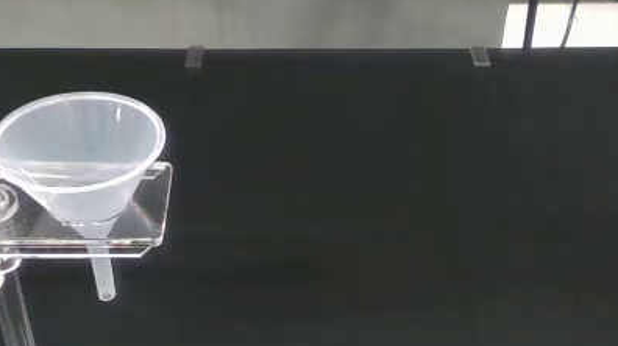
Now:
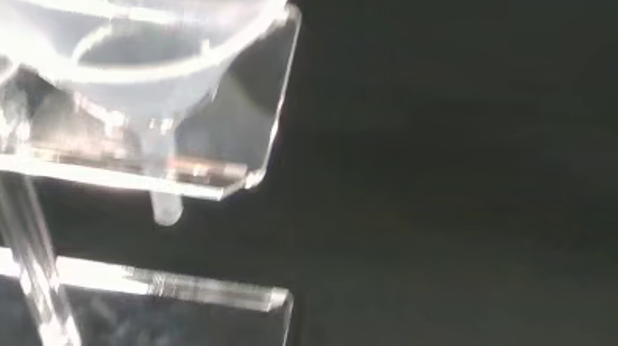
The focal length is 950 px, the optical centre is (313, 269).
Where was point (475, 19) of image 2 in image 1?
[301, 187]
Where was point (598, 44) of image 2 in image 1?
[386, 193]
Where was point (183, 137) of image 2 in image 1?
[112, 234]
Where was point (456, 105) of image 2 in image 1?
[294, 240]
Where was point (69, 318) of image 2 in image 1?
out of view
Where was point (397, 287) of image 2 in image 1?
out of view
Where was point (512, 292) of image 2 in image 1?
out of view
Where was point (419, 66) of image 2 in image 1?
[265, 220]
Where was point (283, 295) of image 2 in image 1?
out of view
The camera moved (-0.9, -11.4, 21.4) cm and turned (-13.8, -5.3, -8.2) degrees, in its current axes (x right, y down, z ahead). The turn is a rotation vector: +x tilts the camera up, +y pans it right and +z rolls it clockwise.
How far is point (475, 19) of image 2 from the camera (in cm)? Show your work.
In image 1: (301, 187)
Lens distortion: small
Corrected for the turn = (301, 187) rotated by (13.8, 5.3, 8.2) degrees = (420, -48)
Disparity in y = -48 - 19 = -67 px
Pixels from centre = -48 - 269 = -317 px
Depth = (focal length * move down - pixels from centre * move ahead) / disparity = (950 * (-11.4) - (-317) * 21.4) / (-67) = (-10830 - (-6783.8)) / (-67) = -4046.2 / (-67) = 60.4 cm
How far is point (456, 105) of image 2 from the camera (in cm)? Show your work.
In image 1: (294, 240)
Lens distortion: small
Corrected for the turn = (294, 240) rotated by (13.8, 5.3, 8.2) degrees = (404, 9)
Disparity in y = 9 - 105 = -96 px
Pixels from centre = 9 - 269 = -260 px
Depth = (focal length * move down - pixels from centre * move ahead) / disparity = (950 * (-11.4) - (-260) * 21.4) / (-96) = (-10830 - (-5564)) / (-96) = -5266 / (-96) = 54.9 cm
